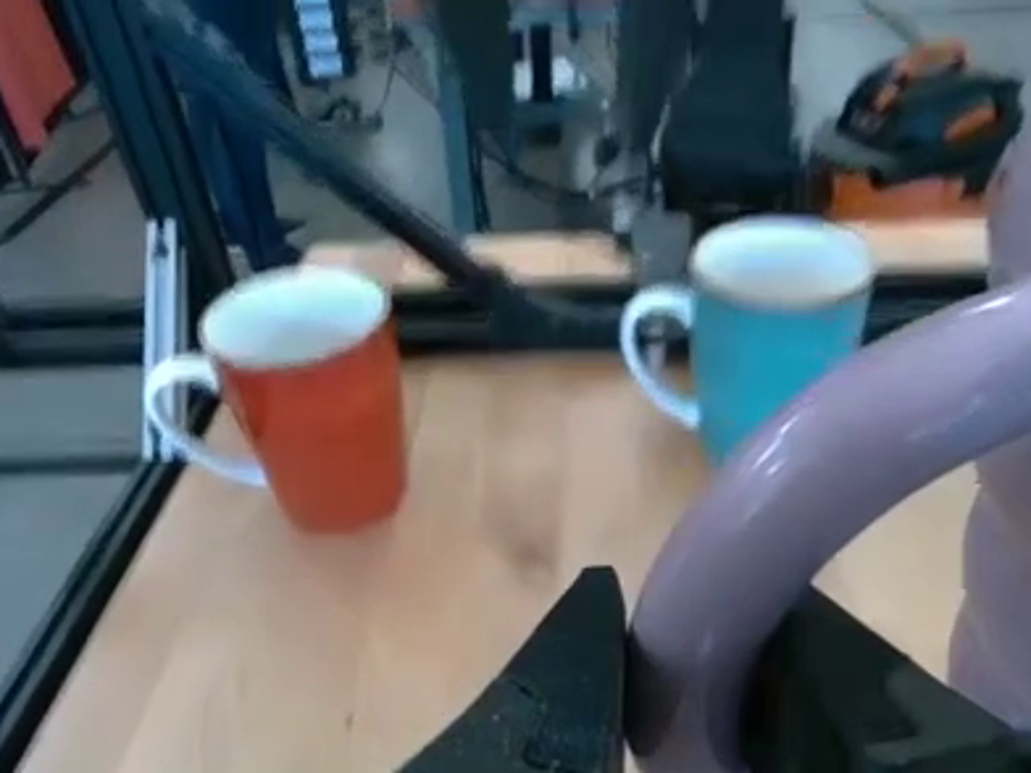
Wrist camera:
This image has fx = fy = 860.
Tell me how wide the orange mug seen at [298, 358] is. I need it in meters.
0.126 m

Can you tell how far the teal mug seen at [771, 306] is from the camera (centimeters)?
41.3 cm

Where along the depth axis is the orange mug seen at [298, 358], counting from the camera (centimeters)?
39.3 cm

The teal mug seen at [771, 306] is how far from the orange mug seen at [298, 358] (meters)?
0.225 m

